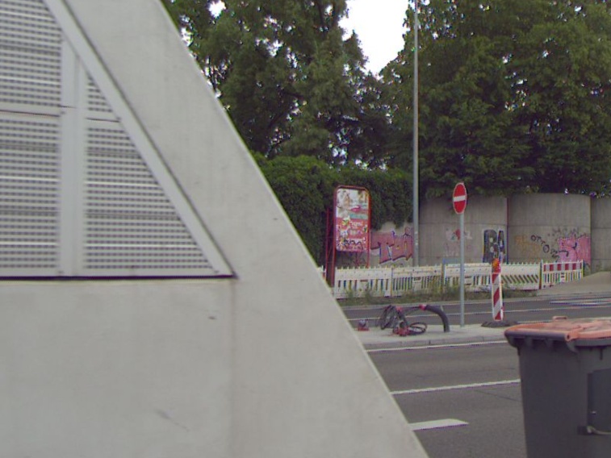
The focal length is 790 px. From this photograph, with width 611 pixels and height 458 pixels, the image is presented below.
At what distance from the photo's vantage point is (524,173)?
40.2m

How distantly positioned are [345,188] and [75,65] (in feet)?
101

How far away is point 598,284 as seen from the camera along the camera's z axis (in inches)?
1184

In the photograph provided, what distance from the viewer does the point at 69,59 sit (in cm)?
263

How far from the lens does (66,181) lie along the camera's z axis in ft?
8.62

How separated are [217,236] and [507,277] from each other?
2721cm

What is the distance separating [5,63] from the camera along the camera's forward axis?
2529 millimetres

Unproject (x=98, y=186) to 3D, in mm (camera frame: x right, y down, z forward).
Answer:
(-679, -134, 2669)

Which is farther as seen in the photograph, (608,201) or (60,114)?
(608,201)

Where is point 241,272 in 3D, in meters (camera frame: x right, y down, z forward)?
(-0.23, 0.15, 2.90)

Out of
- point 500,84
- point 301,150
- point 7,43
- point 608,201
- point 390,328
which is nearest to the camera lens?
point 7,43

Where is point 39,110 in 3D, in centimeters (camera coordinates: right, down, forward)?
(-84, -36, 260)

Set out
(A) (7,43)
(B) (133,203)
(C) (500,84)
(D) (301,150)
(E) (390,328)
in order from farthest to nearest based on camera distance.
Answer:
(C) (500,84) → (D) (301,150) → (E) (390,328) → (B) (133,203) → (A) (7,43)

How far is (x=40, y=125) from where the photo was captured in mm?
2601

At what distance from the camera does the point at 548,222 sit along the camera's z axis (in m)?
37.6

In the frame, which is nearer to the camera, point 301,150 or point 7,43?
point 7,43

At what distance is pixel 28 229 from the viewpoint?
2.58m

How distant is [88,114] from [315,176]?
3053 cm

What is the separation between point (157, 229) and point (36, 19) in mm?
747

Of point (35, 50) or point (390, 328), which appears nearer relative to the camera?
point (35, 50)

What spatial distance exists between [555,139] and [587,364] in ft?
110

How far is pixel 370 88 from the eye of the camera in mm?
40213

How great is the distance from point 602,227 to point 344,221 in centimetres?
1450
